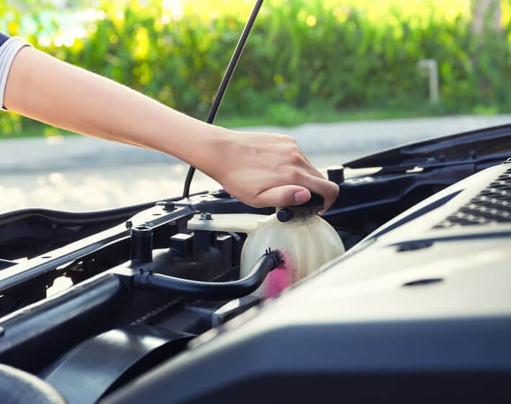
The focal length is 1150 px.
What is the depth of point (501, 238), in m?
0.963
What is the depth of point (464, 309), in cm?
85.7
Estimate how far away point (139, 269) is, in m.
1.301
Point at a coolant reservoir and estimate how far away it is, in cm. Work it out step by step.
Pixel: (280, 236)
Endpoints: (188, 225), (343, 252)
Size in pixels = √((343 - 188)² + (252 - 225)²) = 157 px
Physical size ≈ 18.9 cm
Depth = focal length × physical size / size in pixels = 1150 × 18.9 / 157 = 138.4 cm
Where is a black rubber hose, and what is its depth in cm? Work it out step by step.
Pixel: (209, 287)
Endpoints: (134, 287), (280, 262)
Size in pixels = √((280 - 134)² + (287 - 262)²) = 148 px
Physical size ≈ 16.2 cm
Depth = focal length × physical size / size in pixels = 1150 × 16.2 / 148 = 125.9 cm
